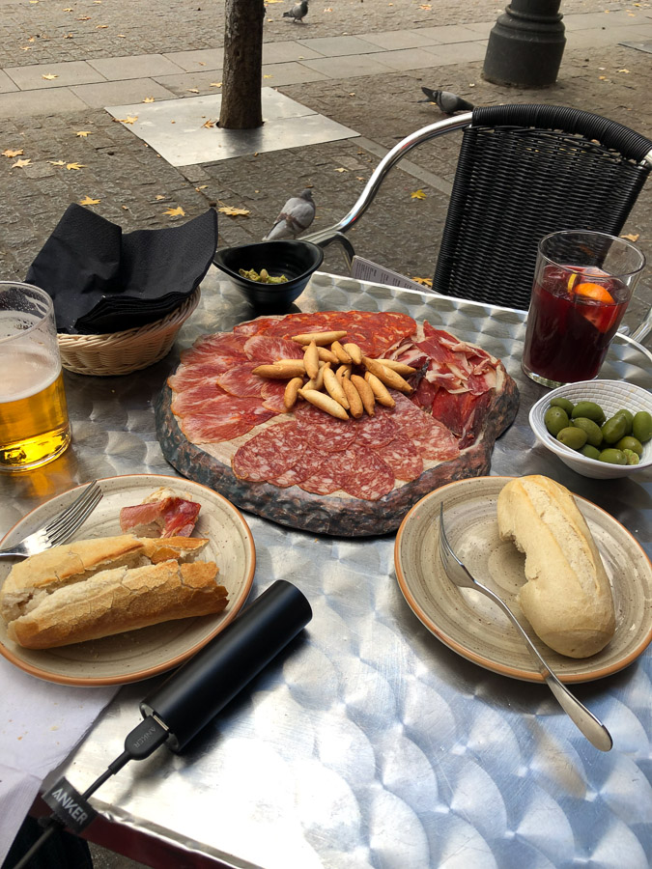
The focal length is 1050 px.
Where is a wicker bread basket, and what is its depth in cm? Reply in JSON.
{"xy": [125, 345], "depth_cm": 85.8}
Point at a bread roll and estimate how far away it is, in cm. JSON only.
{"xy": [557, 566], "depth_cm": 68.7}
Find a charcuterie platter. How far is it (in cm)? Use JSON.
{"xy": [321, 444], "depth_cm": 82.6}
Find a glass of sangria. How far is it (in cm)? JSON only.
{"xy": [578, 303], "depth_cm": 88.5}
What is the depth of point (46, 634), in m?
0.66
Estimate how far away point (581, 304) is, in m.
0.88
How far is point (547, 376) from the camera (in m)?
0.94
